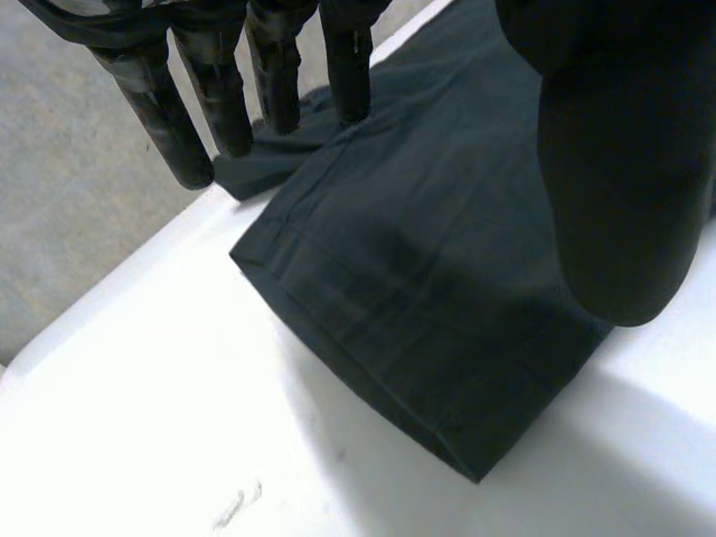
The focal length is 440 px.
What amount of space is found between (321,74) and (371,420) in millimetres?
666

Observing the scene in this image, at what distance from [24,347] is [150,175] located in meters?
0.304

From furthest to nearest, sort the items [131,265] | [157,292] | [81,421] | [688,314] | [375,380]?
1. [131,265]
2. [157,292]
3. [81,421]
4. [375,380]
5. [688,314]

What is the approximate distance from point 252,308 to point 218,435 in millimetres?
97

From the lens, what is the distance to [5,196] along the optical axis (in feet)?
1.858

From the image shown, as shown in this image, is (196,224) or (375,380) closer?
(375,380)

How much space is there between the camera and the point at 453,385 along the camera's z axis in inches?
6.48

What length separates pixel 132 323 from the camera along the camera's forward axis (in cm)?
41.2

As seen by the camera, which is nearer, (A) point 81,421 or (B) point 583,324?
(B) point 583,324

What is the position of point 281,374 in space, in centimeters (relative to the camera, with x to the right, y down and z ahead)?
(-4.1, 5.3, 22.9)

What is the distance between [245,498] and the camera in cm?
18.2

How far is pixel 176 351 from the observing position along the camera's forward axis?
1.035 ft

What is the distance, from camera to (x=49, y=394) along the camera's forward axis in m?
0.400

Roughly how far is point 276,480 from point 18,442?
1.016 feet

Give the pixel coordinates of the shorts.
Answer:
(425,314)

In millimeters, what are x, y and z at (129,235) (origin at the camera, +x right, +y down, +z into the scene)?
(-341, -55, 647)

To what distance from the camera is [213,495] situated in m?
0.194

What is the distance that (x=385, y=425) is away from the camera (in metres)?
0.170
